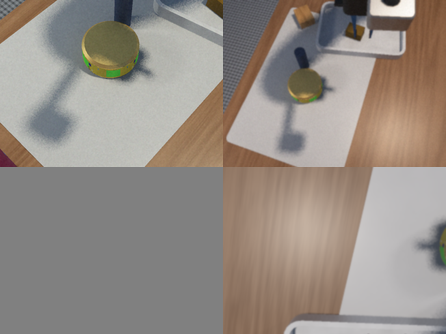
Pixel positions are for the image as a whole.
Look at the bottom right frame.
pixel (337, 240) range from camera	37.5 cm.
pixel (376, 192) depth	35.5 cm.
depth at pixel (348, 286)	38.4 cm.
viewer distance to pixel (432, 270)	36.5 cm.
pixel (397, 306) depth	38.1 cm.
